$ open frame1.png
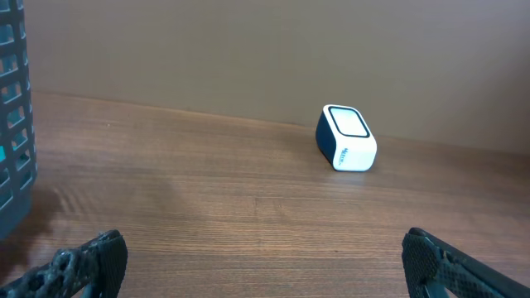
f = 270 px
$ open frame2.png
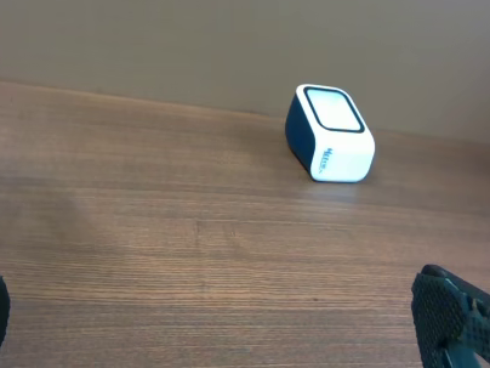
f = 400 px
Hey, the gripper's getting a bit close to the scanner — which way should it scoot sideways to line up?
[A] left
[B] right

B

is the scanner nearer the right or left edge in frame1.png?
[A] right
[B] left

A

